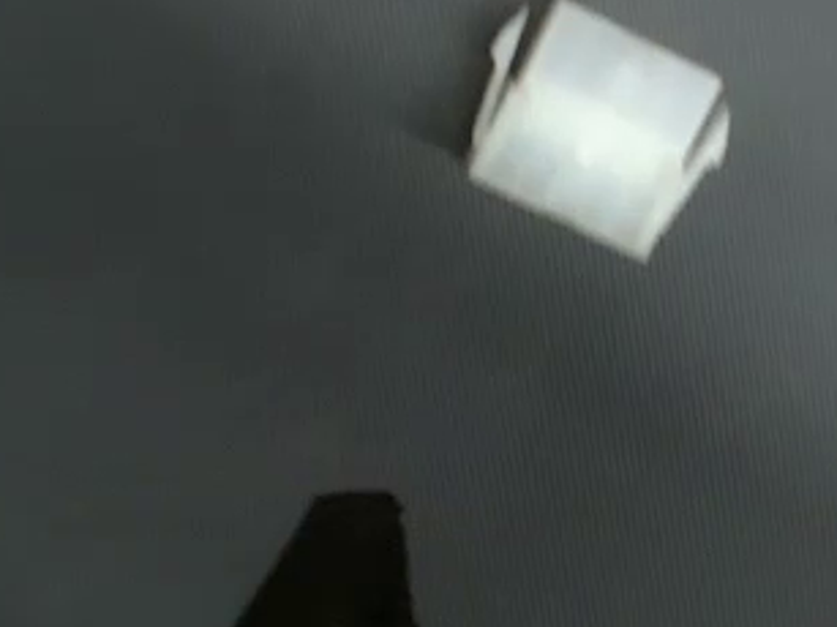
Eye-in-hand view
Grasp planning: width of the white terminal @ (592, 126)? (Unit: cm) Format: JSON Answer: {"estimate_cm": 3.0}
